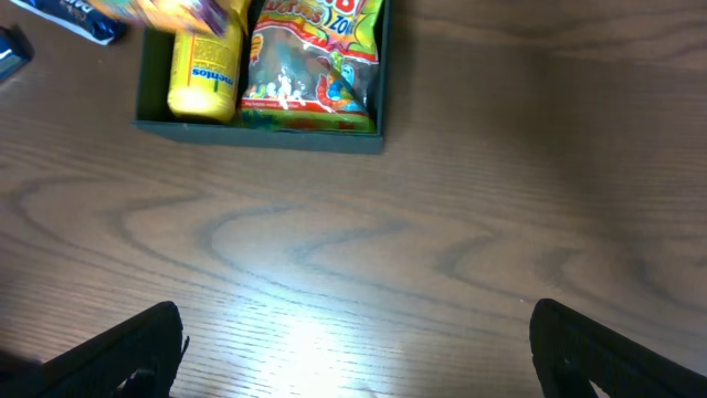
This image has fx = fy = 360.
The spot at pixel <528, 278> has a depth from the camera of 13.0 in.
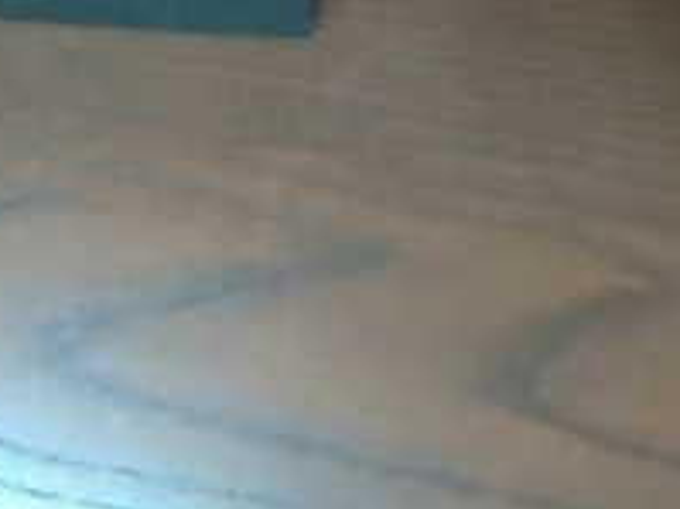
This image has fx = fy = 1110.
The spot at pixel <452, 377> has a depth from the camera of 13.7 in.
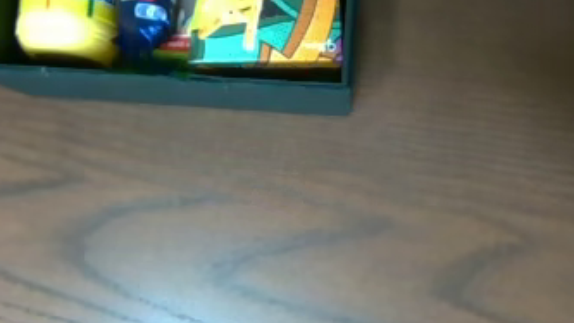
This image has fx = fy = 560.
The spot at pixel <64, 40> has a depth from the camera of 12.1 in.
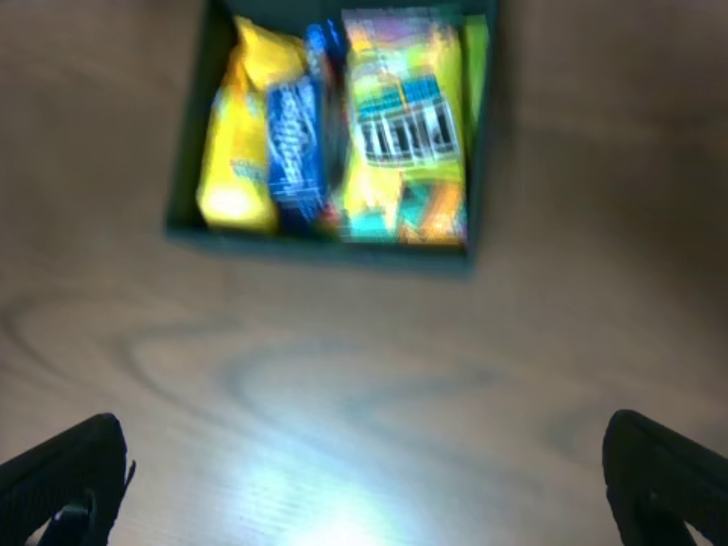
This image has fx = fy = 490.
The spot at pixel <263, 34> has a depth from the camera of 14.2 in.
